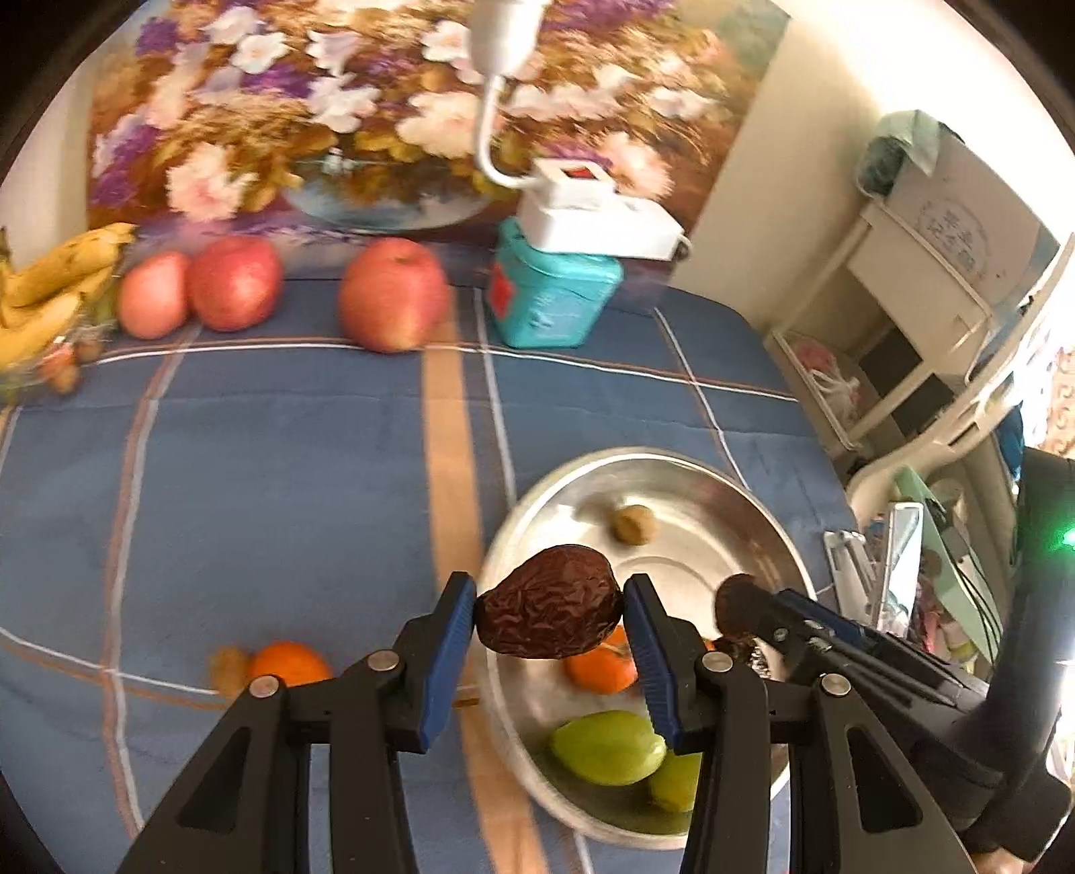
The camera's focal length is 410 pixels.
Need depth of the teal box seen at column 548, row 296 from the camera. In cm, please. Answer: Maybe 26.8 centimetres.
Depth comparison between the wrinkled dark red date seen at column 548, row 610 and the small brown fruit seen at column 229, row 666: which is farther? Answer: The small brown fruit is more distant.
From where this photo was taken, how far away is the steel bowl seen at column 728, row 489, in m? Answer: The depth is 0.261 metres.
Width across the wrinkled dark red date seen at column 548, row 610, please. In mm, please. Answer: I'd put it at 41 millimetres.
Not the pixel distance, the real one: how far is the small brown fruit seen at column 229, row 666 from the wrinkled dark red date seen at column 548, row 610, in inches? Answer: 5.8 inches or so.
